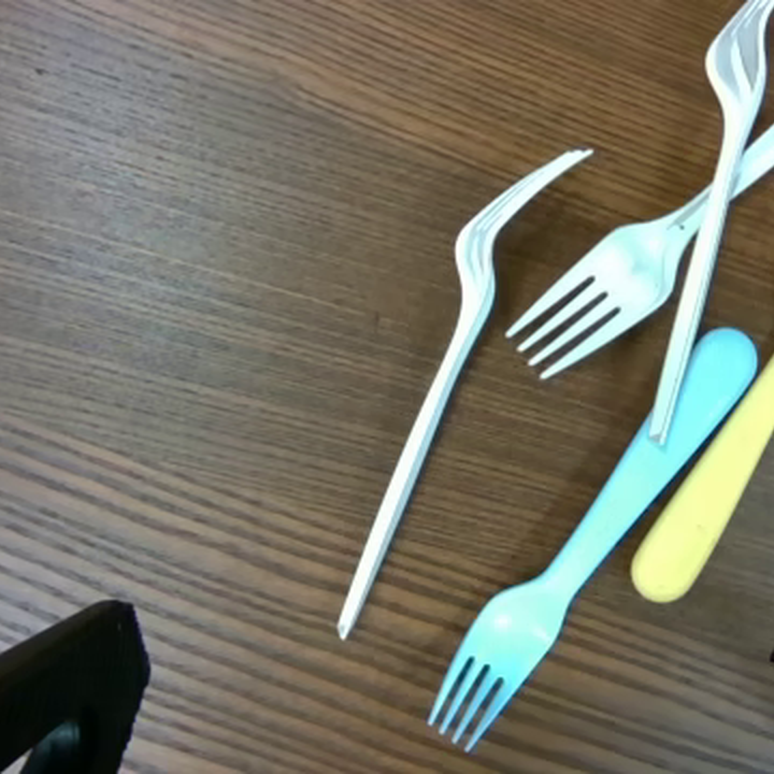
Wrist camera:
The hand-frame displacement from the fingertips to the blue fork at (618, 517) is 1.8 inches to the right, 2.5 inches down and 4.4 inches forward.
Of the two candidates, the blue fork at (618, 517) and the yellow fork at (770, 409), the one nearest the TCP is the blue fork.
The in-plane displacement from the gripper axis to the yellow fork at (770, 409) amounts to 3.8 inches to the right and 1.4 inches down.
